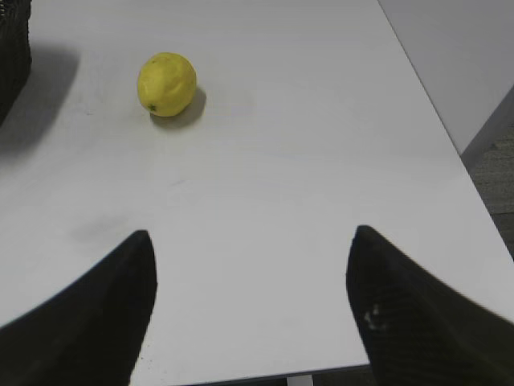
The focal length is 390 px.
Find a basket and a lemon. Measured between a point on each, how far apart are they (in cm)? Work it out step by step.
Basket: pixel (12, 48), depth ≈ 39.7 cm
Lemon: pixel (166, 83), depth ≈ 39.1 cm
Offset in the image plane ≈ 15.9 cm
Depth offset = 39.7 − 39.1 = 0.6 cm
Distance = √(offset in the image plane² + depth offset²) = √(15.9² + 0.6²) = 15.9 cm
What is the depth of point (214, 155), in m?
0.399
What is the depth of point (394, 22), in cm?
52.0
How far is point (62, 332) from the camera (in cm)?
7.0
